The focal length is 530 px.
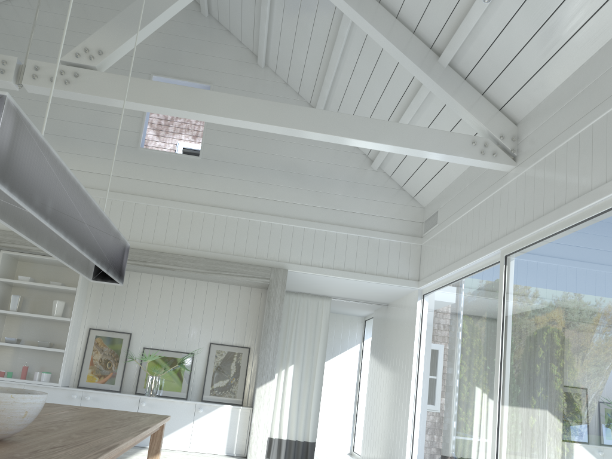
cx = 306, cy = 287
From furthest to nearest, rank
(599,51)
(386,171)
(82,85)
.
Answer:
(386,171)
(82,85)
(599,51)

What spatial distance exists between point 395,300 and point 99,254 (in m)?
5.24

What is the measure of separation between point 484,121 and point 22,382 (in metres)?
5.42

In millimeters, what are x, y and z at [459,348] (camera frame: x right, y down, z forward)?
(1528, 606, 5253)

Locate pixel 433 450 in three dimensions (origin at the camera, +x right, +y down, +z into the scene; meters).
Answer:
(1.34, 1.72, 5.57)

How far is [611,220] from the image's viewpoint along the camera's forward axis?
3187 mm

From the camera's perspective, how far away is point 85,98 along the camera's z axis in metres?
4.10

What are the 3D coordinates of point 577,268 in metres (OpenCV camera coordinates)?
(1.78, -0.12, 3.45)

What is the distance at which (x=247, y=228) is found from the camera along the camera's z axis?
639 cm

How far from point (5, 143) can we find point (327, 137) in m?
2.96

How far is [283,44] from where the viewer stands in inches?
241

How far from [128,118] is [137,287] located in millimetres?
2056

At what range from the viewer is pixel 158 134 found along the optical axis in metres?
10.0

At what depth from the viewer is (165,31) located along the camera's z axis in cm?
667

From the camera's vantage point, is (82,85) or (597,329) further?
(82,85)

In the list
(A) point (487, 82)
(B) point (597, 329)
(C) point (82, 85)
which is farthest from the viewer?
(A) point (487, 82)

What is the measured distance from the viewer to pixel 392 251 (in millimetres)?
6580

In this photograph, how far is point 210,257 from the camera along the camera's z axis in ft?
20.5

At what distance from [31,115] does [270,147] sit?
112 inches

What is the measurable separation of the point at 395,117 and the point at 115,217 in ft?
11.2

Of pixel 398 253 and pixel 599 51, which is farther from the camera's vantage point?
pixel 398 253

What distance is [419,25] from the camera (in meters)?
4.43

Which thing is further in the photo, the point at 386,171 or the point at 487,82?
the point at 386,171
